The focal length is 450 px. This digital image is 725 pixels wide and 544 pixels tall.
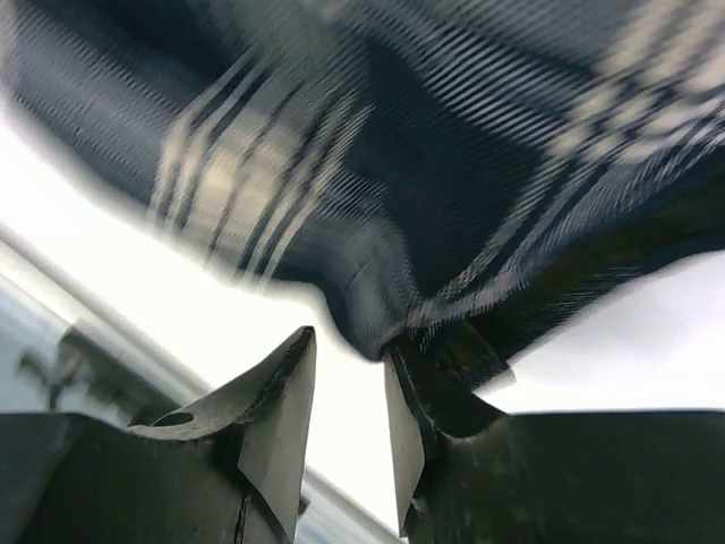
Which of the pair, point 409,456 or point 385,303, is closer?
point 409,456

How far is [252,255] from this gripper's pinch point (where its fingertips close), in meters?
0.043

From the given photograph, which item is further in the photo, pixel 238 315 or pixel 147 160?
pixel 238 315

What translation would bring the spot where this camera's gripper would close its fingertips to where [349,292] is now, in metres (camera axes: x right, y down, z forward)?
(0.000, -0.013, 0.002)

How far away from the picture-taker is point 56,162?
185 millimetres

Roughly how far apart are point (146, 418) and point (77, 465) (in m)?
0.296

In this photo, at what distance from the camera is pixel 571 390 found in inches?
5.99

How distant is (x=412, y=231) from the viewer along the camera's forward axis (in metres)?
0.126

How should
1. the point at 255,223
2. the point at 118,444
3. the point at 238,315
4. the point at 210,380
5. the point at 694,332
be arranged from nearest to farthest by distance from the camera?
the point at 118,444, the point at 694,332, the point at 255,223, the point at 238,315, the point at 210,380

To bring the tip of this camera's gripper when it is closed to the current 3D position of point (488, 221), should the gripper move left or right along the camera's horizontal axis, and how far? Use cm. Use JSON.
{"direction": "right", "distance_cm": 3.7}

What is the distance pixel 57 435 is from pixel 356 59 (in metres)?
0.094

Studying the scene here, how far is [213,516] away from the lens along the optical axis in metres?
0.061

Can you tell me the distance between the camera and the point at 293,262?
15.1cm

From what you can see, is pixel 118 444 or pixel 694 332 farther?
pixel 694 332

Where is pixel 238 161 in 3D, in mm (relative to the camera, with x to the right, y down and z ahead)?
(-36, -33, 129)

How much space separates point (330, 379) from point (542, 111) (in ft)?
0.484

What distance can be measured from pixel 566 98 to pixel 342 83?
0.050 meters

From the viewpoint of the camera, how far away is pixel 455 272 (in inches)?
5.07

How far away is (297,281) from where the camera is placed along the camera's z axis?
158 millimetres

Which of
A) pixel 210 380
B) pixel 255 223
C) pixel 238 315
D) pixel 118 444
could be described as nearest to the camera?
pixel 118 444

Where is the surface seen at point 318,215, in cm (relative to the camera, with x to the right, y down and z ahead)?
(-1.4, -1.8, 13.4)

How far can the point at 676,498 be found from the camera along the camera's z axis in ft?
0.098

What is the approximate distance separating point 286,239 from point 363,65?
0.062 metres

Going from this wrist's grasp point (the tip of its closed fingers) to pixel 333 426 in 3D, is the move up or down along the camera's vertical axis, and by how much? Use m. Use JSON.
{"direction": "down", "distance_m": 0.060}

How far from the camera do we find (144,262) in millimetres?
206

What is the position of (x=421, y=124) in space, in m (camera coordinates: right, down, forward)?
(0.014, -0.036, 0.106)

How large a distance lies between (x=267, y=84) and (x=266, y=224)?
4.5 cm
